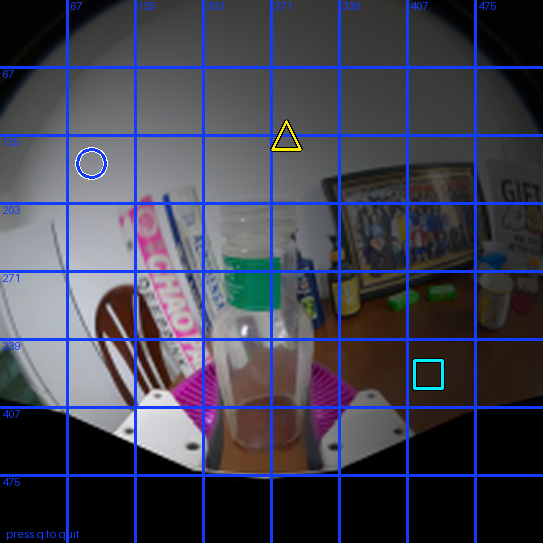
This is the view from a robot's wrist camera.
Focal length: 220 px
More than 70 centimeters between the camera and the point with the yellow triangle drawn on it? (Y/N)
N.
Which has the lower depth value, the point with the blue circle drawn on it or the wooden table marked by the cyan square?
The wooden table marked by the cyan square is nearer the lens.
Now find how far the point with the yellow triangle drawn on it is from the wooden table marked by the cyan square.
Best guess: 56.7 centimeters.
